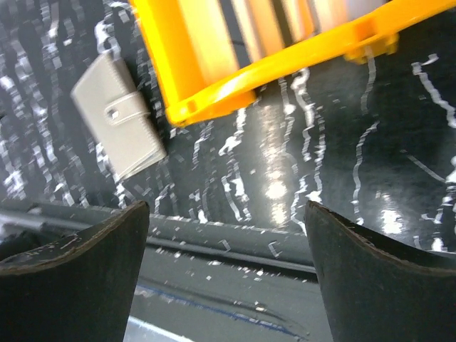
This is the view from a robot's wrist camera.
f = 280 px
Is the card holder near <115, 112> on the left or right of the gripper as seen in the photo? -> Left.
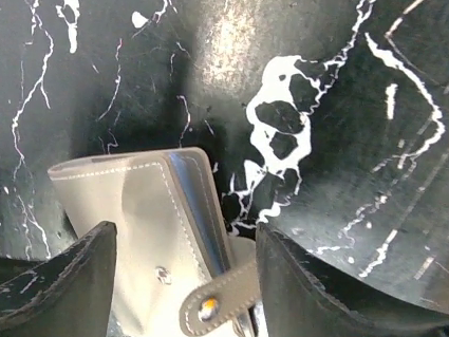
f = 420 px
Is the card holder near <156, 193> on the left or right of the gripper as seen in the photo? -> Left.
